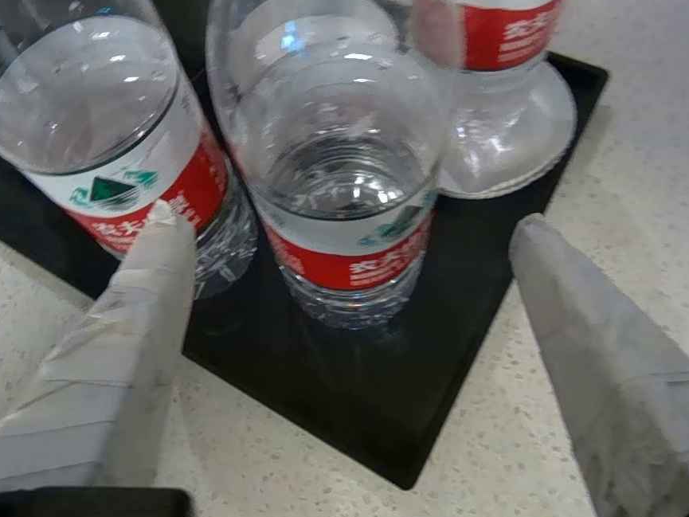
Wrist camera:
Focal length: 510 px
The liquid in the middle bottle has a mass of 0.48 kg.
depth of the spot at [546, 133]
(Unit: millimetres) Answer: 271 millimetres.
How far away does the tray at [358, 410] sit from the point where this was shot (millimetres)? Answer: 234 millimetres.
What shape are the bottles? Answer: The bottles are roughly cylindrical.
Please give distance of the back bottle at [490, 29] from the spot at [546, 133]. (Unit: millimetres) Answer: 83 millimetres.
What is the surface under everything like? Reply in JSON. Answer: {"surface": "speckled countertop", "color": "off-white"}
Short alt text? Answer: Gripper fingers near red-labelled bottles on a black tray
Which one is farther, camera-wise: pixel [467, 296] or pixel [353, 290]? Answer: Pixel [467, 296].
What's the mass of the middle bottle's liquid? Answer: 0.48 kg
